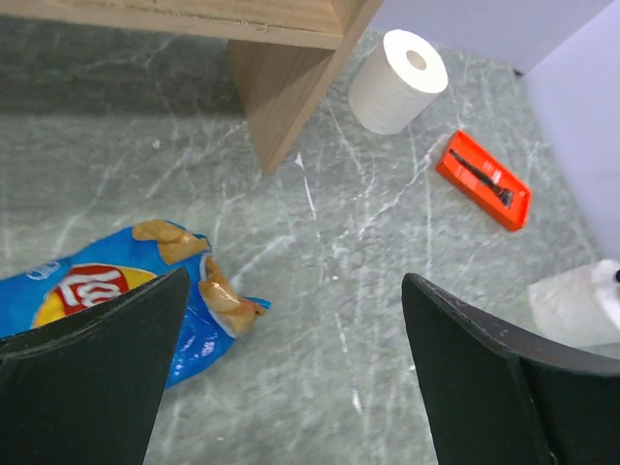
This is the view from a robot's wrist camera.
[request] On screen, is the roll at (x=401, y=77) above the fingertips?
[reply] yes
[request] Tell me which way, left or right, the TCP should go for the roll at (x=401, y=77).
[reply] right
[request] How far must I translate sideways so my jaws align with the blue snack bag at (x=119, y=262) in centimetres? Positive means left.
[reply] +15.7
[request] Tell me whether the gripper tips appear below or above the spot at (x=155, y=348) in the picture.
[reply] above
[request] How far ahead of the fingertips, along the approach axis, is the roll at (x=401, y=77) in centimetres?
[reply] 39.8
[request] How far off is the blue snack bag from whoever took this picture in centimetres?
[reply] 32.2
